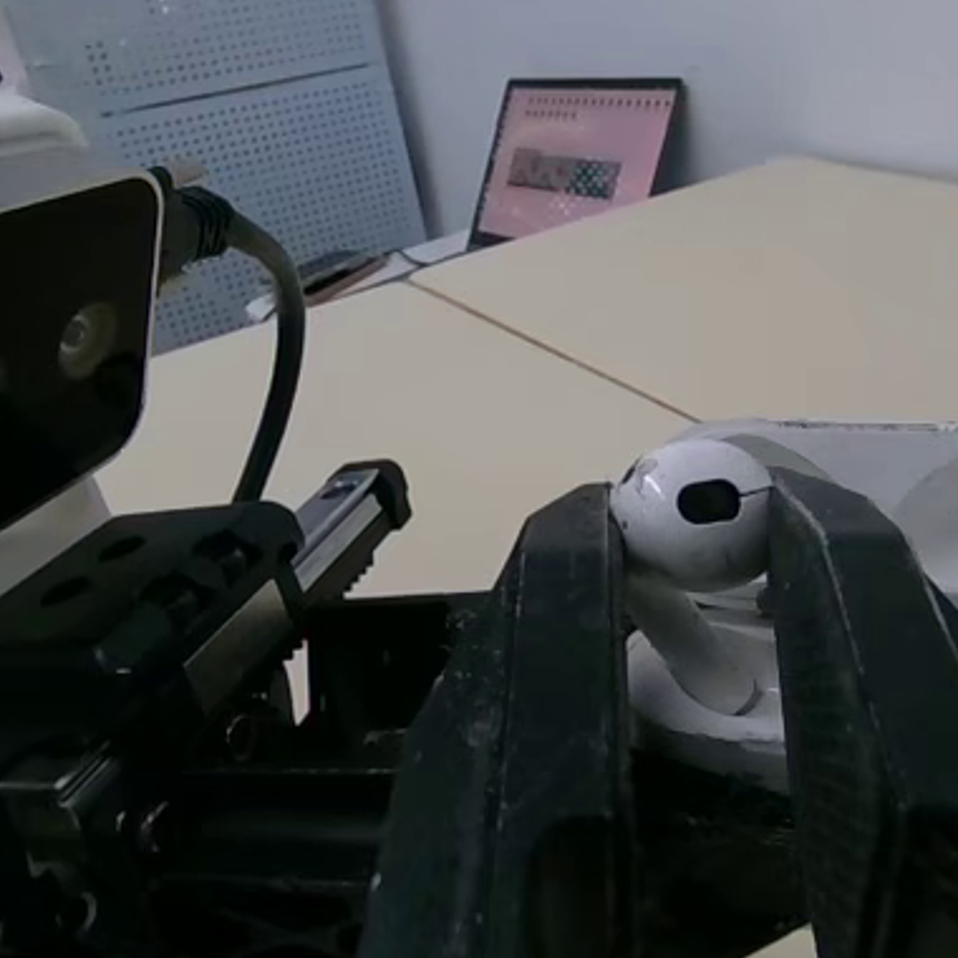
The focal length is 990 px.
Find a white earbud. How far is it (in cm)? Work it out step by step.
Location: (692, 502)
Opposite edges: (679, 682), (693, 440)
Span in the image = √((693 - 679)² + (682 - 440)²) = 242 px
True span ≈ 2.4 cm
Depth = focal length · true span / span in the image = 990 · 2.4 / 242 = 9.8 cm
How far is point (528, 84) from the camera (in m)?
1.064
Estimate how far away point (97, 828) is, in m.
0.097
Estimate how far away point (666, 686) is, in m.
0.098
